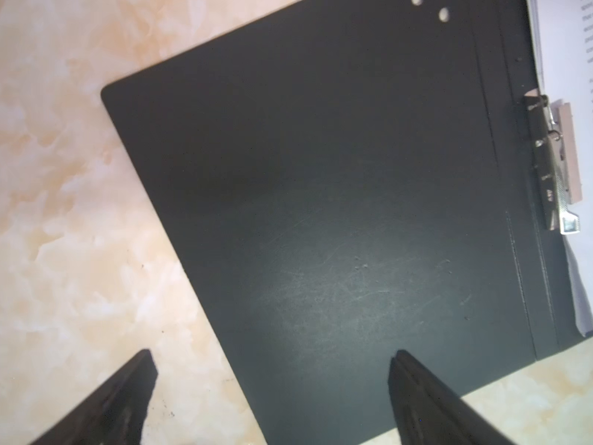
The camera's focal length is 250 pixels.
Depth reading at pixel (0, 392)? (in cm) Leave out the unit.
15.8
I'd like to know how much farther pixel (534, 355) is than pixel (211, 134) from where the camera is. (in cm) Leave out the unit.
7.6
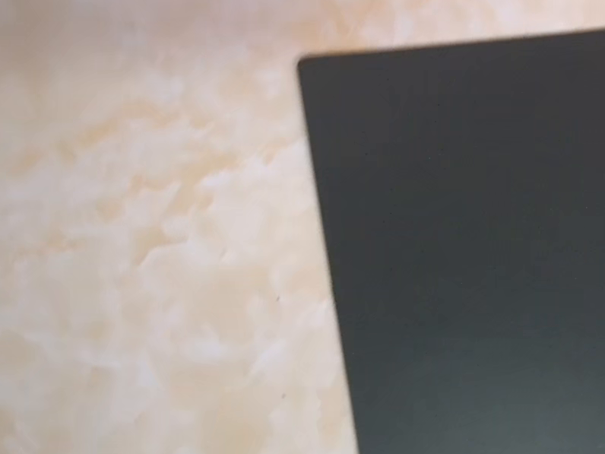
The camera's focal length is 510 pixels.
Depth reading at pixel (79, 188)? (in cm) Leave out the unit.
29.0
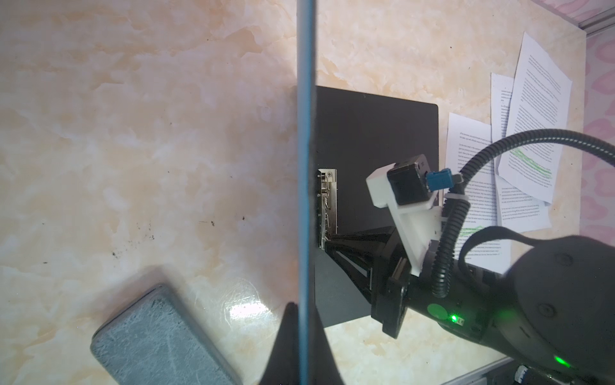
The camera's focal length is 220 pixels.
Depth reading at pixel (99, 290)? (in cm) Leave out the unit.
21.2
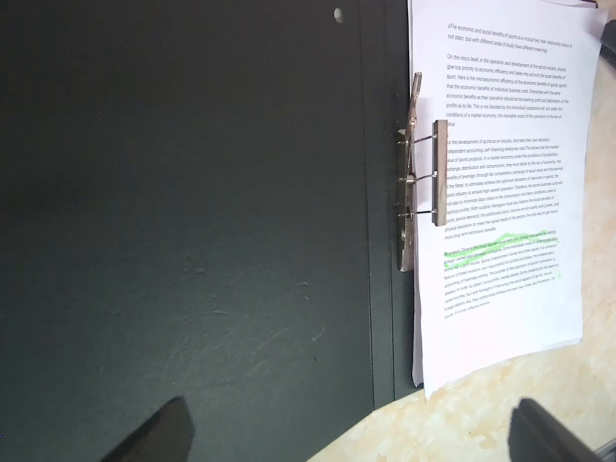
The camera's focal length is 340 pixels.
Depth reading at pixel (56, 266)? (in cm) Leave out the unit.
18.3
